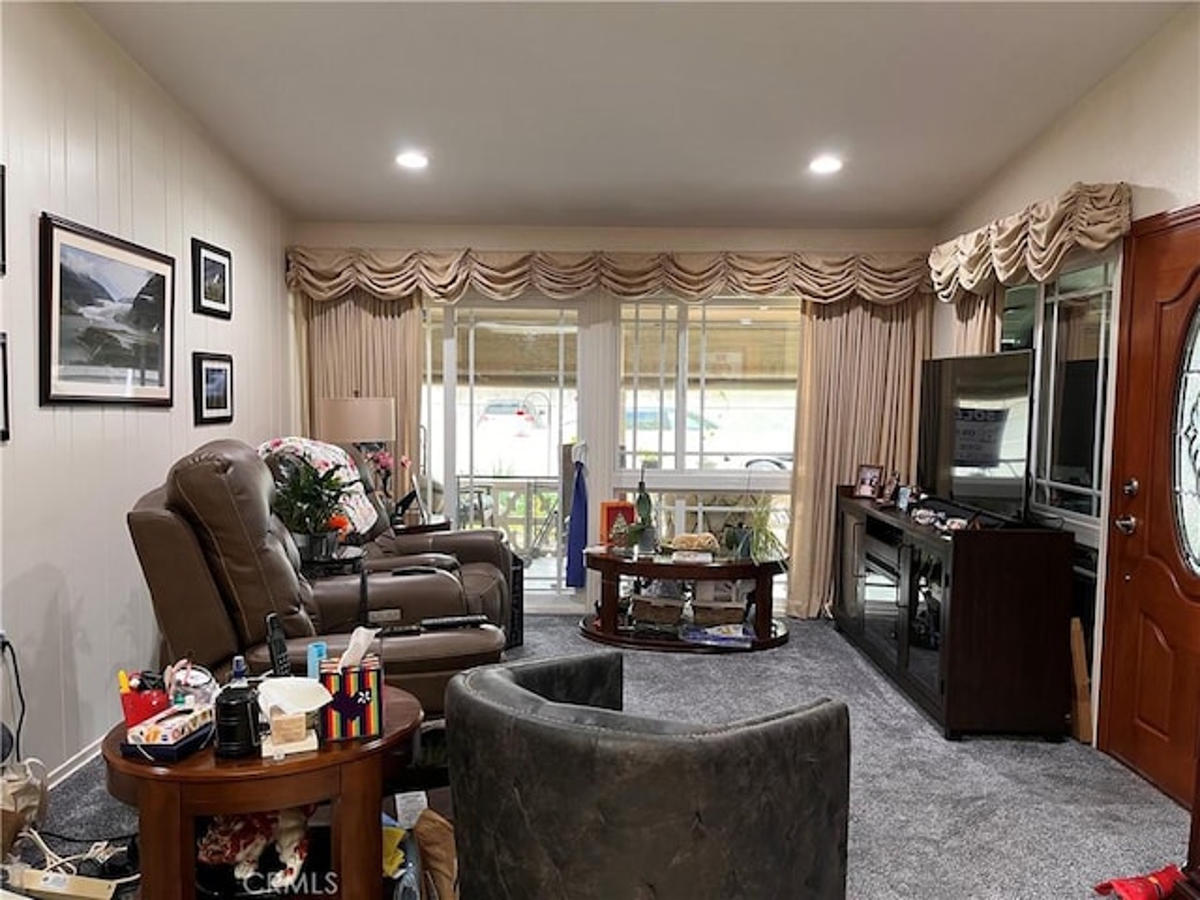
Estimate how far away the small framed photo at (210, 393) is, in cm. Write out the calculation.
Edges: (212, 352), (213, 425)
Actual size across the line of sight ≈ 32.8 cm
Size in the image = sqrt((213 - 212)^2 + (425 - 352)^2) = 73 px
Focal length ≈ 810 px
Distance from the camera = focal length * actual size / size in the image = 810 * 32.8 / 73 = 363.9 cm
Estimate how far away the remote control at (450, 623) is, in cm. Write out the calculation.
Edges: (419, 625), (488, 620)
Actual size across the line of sight ≈ 20.0 cm
Size in the image = sqrt((488 - 419)^2 + (625 - 620)^2) = 69 px
Distance from the camera = focal length * actual size / size in the image = 810 * 20.0 / 69 = 234.8 cm
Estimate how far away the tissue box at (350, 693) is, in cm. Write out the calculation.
Edges: (367, 655), (367, 740)
Actual size across the line of sight ≈ 17.0 cm
Size in the image = 740 - 655 = 85 px
Distance from the camera = focal length * actual size / size in the image = 810 * 17.0 / 85 = 162.0 cm
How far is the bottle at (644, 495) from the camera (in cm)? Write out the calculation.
Edges: (643, 463), (651, 526)
Actual size across the line of sight ≈ 35.3 cm
Size in the image = sqrt((651 - 643)^2 + (526 - 463)^2) = 64 px
Distance from the camera = focal length * actual size / size in the image = 810 * 35.3 / 64 = 446.8 cm
